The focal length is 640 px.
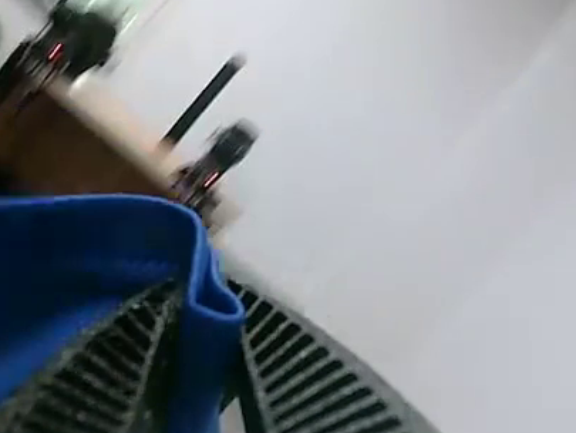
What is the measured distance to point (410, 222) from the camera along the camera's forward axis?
1888 mm

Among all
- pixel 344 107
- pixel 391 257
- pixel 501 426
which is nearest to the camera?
pixel 501 426

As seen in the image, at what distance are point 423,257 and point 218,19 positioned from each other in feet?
3.42

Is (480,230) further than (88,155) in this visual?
Yes

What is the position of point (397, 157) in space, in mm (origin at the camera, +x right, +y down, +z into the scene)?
(349, -189, 2074)

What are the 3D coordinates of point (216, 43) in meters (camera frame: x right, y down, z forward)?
(-0.239, -0.582, 2.130)

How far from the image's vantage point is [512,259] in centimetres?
153.2

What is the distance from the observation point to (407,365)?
5.173 feet

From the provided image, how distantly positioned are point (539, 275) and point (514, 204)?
25.1 cm

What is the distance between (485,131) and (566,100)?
0.797 ft

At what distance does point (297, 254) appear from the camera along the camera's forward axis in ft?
6.81

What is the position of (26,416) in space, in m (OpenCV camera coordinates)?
(-0.035, 0.027, 0.088)

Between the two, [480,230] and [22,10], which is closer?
[480,230]

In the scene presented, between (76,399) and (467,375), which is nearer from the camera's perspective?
(76,399)

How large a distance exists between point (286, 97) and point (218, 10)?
382mm

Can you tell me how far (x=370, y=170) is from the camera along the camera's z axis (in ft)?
6.82

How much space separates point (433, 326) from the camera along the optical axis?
1.59 m

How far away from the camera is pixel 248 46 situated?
2124mm

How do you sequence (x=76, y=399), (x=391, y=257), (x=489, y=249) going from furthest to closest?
(x=391, y=257), (x=489, y=249), (x=76, y=399)

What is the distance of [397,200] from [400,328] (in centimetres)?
47.4

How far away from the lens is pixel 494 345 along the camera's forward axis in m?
1.43

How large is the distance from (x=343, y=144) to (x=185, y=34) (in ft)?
2.14

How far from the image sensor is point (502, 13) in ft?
6.81
